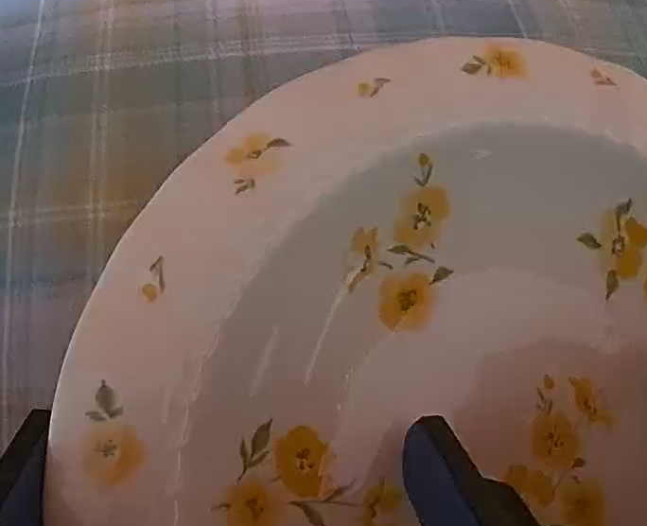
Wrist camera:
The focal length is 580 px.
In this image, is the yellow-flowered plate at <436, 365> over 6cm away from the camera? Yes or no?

yes

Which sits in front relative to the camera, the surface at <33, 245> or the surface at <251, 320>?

surface at <251, 320>

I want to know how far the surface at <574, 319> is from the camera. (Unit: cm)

13.8

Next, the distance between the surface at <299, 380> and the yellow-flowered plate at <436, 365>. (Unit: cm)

3.4

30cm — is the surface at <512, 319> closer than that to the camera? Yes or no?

yes

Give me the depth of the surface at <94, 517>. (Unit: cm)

8.9

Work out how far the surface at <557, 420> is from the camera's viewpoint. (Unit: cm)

13.2

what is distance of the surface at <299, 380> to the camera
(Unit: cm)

11.7

